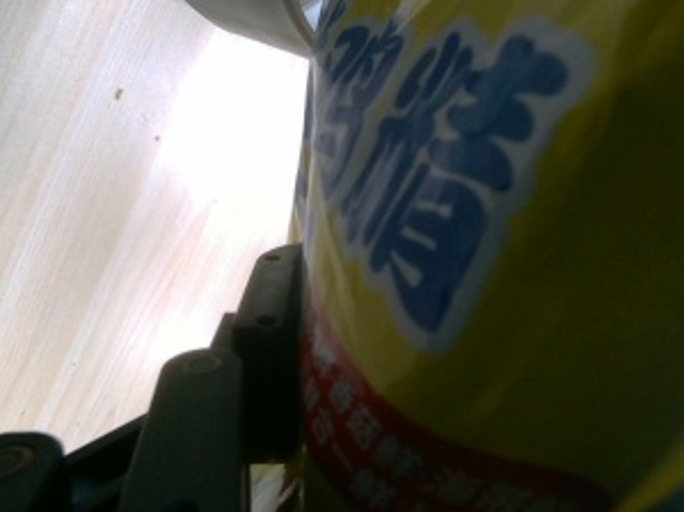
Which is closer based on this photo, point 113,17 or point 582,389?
point 582,389

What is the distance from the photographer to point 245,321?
0.089 metres

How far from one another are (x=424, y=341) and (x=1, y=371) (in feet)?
0.760

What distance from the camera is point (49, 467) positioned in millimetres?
60

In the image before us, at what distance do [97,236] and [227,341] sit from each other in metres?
0.176

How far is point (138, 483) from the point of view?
0.057 metres

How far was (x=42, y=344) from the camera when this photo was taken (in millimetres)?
232

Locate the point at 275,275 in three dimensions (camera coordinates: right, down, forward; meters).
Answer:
(-0.014, 0.004, 0.104)

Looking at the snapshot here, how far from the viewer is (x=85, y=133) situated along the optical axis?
0.659 ft

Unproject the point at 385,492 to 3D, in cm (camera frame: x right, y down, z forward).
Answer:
(0.5, 3.0, 6.3)

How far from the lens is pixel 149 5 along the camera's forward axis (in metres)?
0.200

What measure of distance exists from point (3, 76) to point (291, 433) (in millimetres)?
155

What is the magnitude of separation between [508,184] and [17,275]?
216 millimetres

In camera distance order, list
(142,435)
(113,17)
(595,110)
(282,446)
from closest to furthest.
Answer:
(595,110) → (142,435) → (282,446) → (113,17)

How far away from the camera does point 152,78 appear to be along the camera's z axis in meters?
0.220

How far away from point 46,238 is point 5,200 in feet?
0.096

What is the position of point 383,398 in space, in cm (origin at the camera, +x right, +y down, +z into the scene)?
(0.5, 1.7, 6.0)

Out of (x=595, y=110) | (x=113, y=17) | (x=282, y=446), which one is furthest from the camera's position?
(x=113, y=17)

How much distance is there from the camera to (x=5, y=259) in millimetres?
192

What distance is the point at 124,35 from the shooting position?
0.196 m

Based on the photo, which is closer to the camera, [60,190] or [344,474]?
[344,474]

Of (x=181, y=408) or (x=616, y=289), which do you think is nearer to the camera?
(x=616, y=289)

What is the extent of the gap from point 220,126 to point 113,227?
87mm
